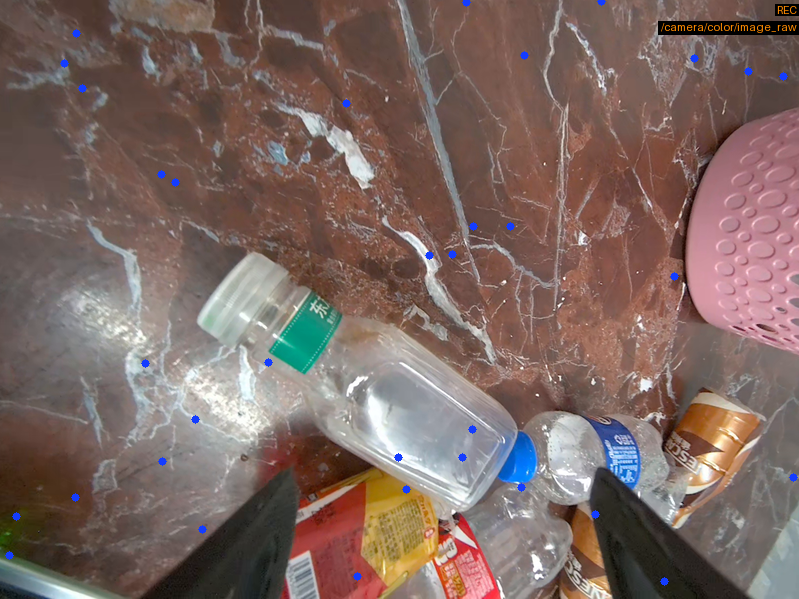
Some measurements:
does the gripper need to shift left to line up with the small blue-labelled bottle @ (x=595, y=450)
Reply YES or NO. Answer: NO.
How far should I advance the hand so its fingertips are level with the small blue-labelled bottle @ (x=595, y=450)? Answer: That'd be 0.104 metres.
